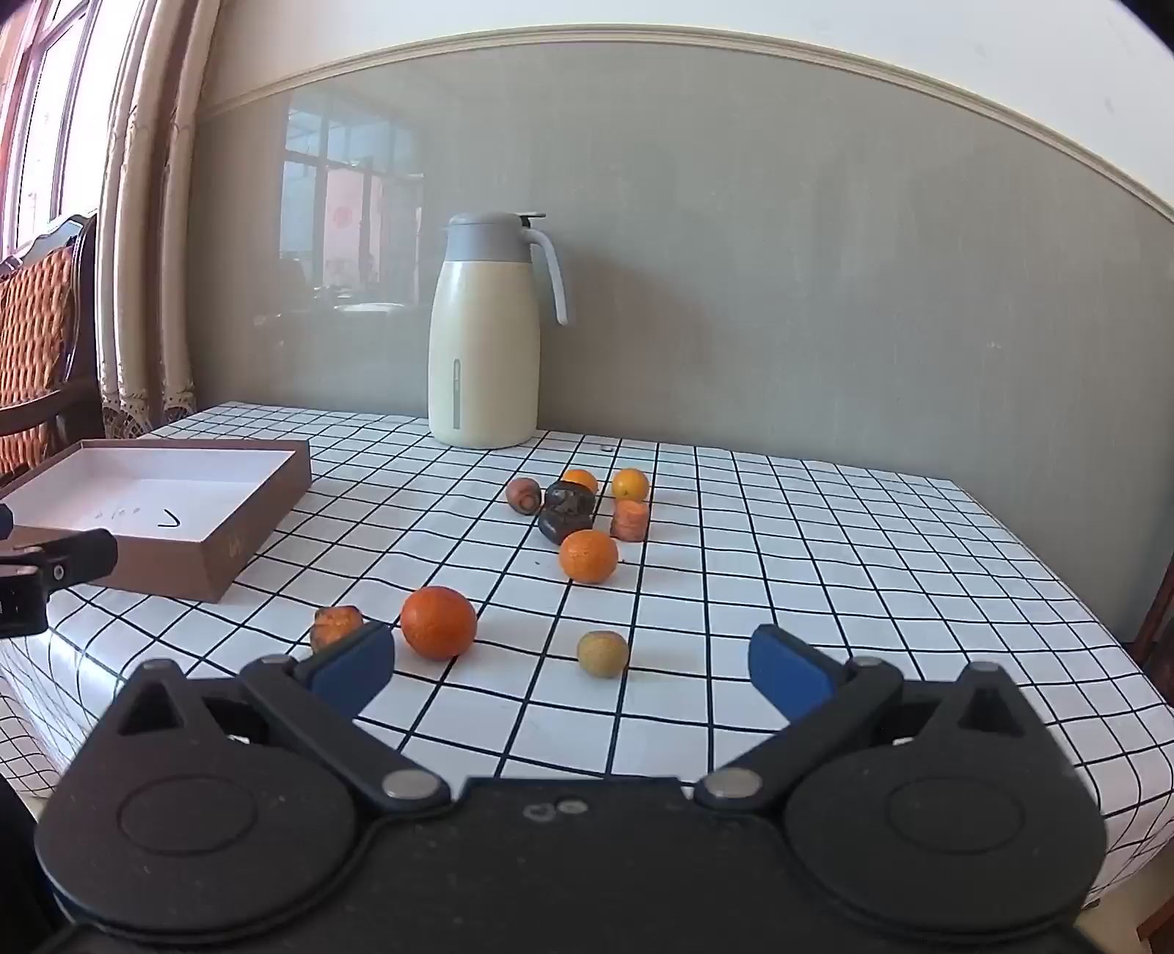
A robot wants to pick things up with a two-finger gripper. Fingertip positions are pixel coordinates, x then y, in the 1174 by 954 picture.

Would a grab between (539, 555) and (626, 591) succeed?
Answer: Yes

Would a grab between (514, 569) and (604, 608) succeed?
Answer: No

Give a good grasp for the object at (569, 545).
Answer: [[537, 564], [638, 574]]

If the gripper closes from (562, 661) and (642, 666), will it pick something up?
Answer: Yes

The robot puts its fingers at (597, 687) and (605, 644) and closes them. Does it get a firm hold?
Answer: Yes

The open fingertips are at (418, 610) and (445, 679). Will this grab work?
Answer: Yes

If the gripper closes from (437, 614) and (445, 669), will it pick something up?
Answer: Yes

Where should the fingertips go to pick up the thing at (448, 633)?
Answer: [[391, 627], [486, 658]]

